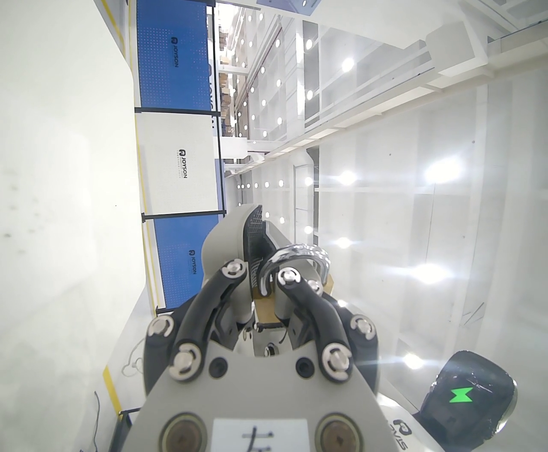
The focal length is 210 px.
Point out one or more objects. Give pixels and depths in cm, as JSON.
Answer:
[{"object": "silver shackle", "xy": [296, 255], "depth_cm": 13.6}, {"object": "brass padlock", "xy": [269, 304], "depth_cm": 14.2}]

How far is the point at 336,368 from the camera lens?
7.1cm

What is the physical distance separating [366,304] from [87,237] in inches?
207.13

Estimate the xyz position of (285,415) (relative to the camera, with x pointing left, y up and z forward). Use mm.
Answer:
(-6, -59, 61)

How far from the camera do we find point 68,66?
9.56 inches

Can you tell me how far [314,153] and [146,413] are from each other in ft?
19.26

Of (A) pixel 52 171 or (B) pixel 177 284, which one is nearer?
(A) pixel 52 171

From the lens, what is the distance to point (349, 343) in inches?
3.41

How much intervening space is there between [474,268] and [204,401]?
3657mm

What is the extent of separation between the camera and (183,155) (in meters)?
2.06

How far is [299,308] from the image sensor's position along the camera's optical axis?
0.10m

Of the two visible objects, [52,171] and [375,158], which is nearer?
[52,171]

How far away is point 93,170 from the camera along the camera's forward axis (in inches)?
12.75

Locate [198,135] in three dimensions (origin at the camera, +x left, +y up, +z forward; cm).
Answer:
(68.6, 93.6, 206.4)

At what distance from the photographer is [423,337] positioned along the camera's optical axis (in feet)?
11.19

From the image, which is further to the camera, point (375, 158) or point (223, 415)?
point (375, 158)

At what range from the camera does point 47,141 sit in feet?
0.70

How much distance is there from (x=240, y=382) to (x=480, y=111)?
3.62 metres
